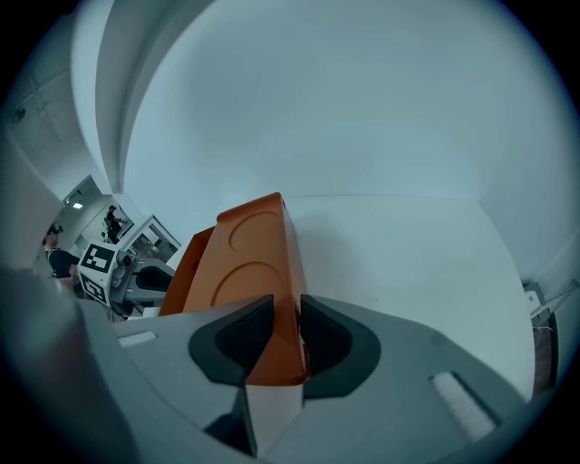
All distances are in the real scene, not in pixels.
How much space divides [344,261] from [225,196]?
1.535ft

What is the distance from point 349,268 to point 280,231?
11.0 cm

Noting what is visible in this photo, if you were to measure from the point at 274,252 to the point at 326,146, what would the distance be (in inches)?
9.17

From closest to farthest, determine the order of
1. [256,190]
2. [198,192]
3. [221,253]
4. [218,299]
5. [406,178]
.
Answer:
[218,299]
[221,253]
[406,178]
[256,190]
[198,192]

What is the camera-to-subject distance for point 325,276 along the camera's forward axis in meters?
0.18

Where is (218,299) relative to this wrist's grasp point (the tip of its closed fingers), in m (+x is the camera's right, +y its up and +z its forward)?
(-0.067, -0.018, 0.017)

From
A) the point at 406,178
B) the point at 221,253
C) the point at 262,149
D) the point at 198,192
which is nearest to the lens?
the point at 221,253

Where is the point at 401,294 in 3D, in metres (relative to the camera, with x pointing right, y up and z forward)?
(0.134, -0.078, 0.130)

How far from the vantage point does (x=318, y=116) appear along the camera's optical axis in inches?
8.03

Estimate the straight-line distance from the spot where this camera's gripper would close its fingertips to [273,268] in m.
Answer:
0.03

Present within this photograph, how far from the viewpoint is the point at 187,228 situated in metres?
0.97

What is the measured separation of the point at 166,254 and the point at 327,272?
2.90 meters

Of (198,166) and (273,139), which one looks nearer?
(273,139)

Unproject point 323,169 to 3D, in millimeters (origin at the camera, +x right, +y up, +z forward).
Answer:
(73, 135, 280)

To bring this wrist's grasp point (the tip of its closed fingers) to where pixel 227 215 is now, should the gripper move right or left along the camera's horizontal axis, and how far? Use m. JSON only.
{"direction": "left", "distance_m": 0.099}

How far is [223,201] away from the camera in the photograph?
507 mm

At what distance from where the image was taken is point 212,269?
0.15 metres

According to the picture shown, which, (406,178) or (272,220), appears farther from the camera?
(406,178)

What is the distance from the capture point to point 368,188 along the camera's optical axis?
270 millimetres

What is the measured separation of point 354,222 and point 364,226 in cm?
1.9

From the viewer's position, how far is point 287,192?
0.36m

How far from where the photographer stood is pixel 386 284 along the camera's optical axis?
14.6 cm

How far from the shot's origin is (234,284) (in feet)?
0.42

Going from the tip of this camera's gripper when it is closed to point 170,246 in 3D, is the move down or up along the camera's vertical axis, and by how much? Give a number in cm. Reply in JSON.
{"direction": "down", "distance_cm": 24.9}

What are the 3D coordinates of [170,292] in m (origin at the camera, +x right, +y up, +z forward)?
(-0.183, -0.094, 0.160)

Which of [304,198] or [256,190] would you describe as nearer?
[304,198]

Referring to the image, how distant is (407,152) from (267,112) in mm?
279
